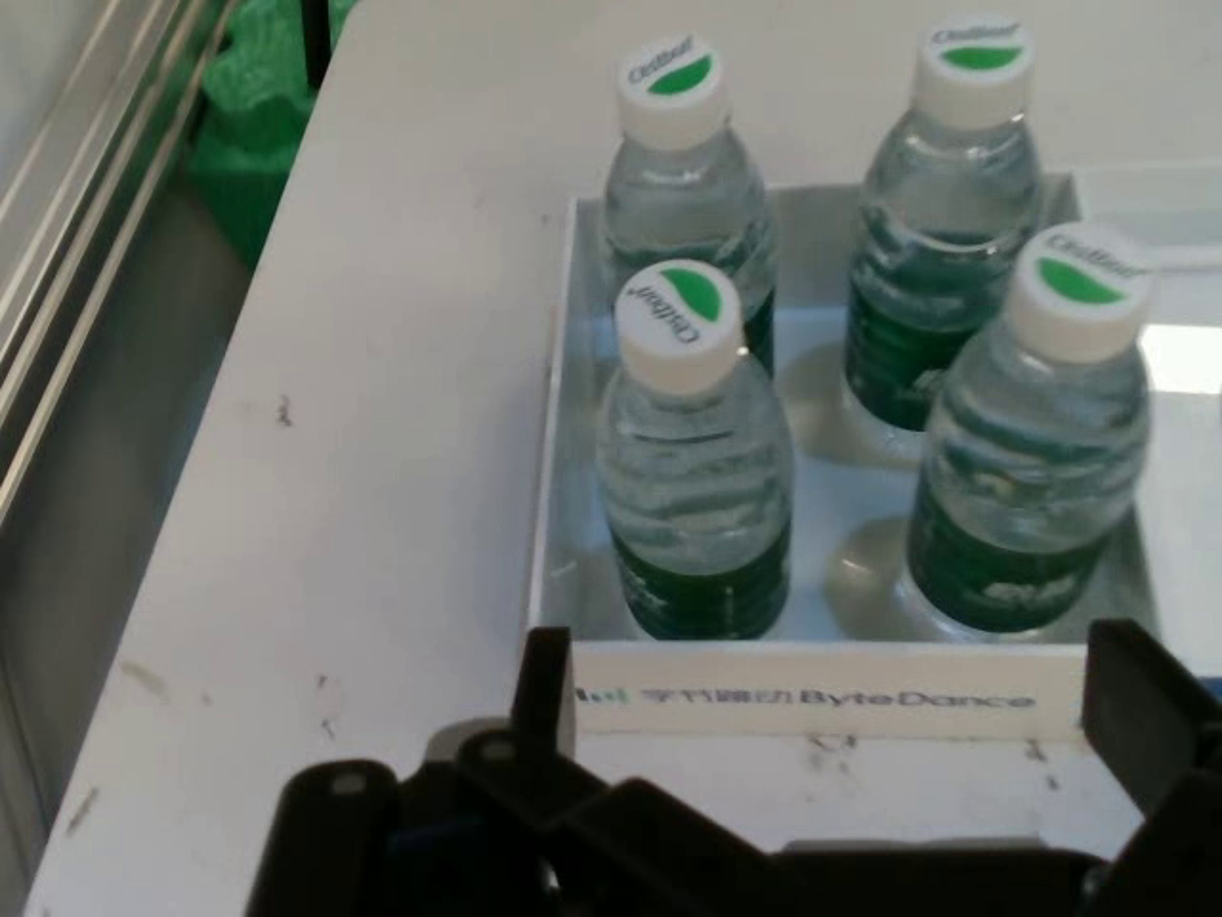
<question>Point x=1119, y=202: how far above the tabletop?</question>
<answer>6.6 cm</answer>
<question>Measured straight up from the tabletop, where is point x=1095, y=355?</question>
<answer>17.3 cm</answer>
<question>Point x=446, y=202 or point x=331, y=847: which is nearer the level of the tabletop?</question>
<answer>Point x=446, y=202</answer>
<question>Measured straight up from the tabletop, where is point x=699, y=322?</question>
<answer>18.9 cm</answer>
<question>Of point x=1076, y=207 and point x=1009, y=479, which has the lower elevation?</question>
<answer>Point x=1076, y=207</answer>
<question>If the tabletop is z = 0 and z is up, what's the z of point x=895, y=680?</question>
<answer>5.6 cm</answer>
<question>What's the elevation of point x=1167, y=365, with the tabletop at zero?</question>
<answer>7.9 cm</answer>
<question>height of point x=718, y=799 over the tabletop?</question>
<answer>0.0 cm</answer>
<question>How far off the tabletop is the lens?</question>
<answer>41.7 cm</answer>
